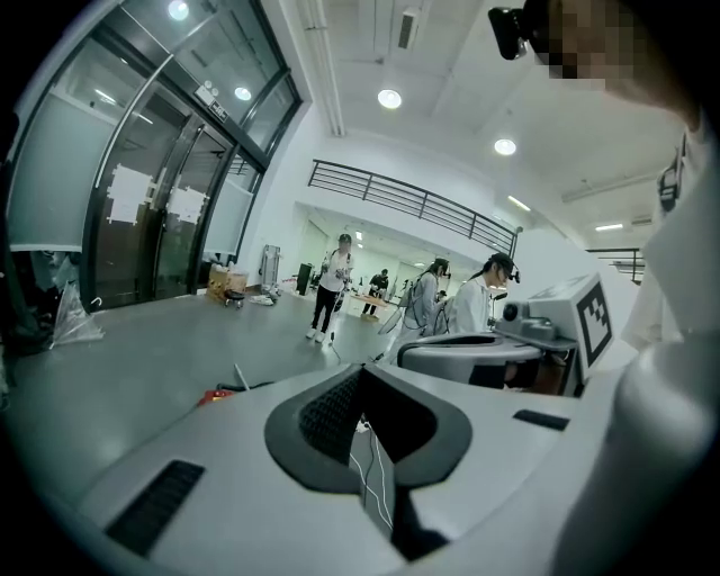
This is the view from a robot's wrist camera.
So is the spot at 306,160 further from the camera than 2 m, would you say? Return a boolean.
True

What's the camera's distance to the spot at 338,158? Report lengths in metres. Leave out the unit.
4.21

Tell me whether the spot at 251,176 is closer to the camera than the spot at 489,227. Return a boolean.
True

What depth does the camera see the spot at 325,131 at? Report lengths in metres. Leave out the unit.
4.01

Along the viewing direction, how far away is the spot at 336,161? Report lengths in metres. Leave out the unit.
4.22

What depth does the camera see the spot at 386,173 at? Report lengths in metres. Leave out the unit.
4.25

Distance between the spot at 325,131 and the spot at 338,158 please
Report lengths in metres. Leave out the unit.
1.05

